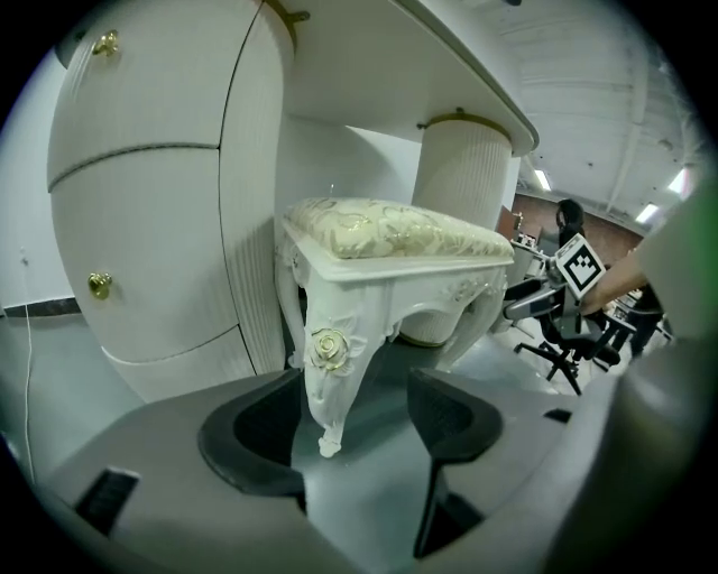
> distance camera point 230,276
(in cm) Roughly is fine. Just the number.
20
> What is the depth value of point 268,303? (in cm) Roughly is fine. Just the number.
32
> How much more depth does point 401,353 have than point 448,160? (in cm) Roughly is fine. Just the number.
20
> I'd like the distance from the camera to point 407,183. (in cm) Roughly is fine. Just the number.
72
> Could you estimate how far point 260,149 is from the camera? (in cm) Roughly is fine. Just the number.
20
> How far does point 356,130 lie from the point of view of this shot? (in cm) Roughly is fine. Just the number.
52
